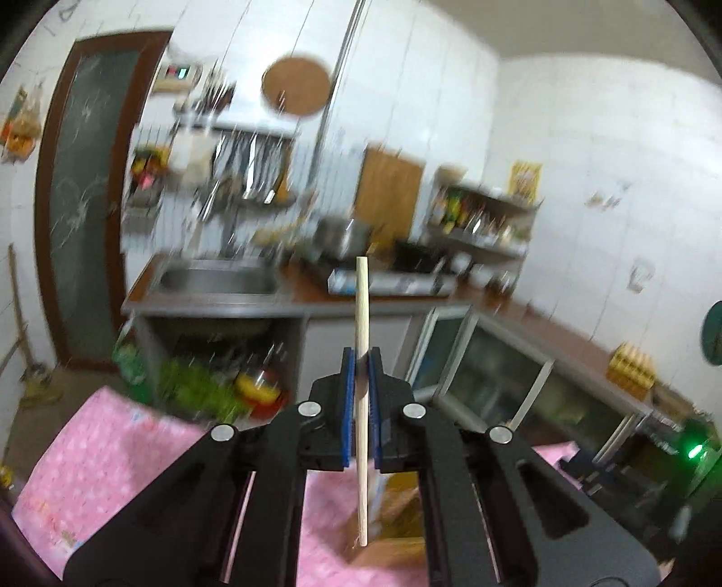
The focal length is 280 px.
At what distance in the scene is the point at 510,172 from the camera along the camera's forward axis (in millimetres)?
1701

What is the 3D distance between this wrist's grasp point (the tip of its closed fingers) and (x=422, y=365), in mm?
1356

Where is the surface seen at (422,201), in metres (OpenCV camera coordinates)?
(0.399, -0.561, 1.715)

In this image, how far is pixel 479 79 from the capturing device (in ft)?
5.104

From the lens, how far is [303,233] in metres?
1.402

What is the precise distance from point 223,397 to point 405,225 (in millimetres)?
1375

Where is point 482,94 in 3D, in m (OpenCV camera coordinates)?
(0.936, -1.494, 1.618)

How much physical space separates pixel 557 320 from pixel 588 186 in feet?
2.870

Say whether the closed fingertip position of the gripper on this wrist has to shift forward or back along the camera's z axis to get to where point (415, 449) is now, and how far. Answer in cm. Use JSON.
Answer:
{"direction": "back", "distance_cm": 6.5}

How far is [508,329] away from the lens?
1.182 m

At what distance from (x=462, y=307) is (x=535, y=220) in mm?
879

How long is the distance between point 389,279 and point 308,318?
1.224ft

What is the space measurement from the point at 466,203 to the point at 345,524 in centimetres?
176.7

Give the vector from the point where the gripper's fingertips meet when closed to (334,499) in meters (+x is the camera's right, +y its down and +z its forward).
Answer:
(-0.037, 0.269, 0.184)

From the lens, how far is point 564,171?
1.332 m

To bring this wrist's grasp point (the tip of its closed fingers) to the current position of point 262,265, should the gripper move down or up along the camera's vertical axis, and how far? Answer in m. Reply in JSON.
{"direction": "up", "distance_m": 0.135}

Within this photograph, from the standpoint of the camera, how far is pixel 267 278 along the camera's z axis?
1.086 metres

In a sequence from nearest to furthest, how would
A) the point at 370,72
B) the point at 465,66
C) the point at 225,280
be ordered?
the point at 225,280
the point at 370,72
the point at 465,66

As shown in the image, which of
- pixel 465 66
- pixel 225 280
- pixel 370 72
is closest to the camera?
pixel 225 280

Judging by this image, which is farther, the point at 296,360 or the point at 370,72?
the point at 370,72

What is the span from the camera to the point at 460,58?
1.408 metres

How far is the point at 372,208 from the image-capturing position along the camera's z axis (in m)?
1.532

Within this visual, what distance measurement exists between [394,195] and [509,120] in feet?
3.953

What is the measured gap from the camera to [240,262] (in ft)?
3.875

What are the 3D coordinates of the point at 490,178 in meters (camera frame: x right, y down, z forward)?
(0.994, -0.840, 1.855)

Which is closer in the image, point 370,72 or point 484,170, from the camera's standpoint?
point 370,72

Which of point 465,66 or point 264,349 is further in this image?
point 465,66
